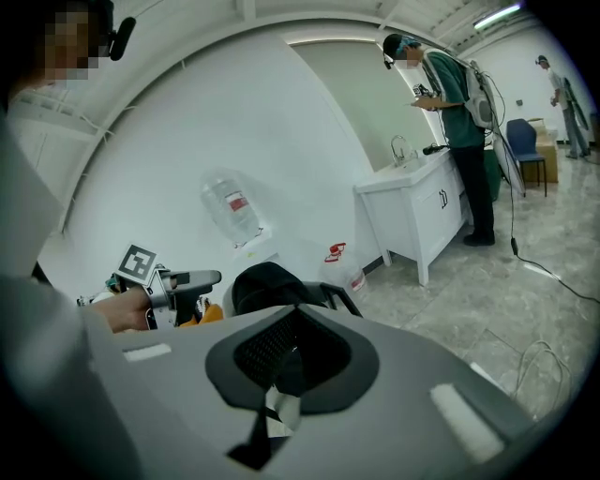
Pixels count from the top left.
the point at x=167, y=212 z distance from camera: 88.8 centimetres
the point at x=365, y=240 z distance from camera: 118.9 centimetres
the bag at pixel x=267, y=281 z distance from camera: 48.6 centimetres
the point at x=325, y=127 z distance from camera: 94.5 centimetres
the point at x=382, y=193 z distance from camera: 85.0 centimetres
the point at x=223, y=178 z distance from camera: 77.6 centimetres
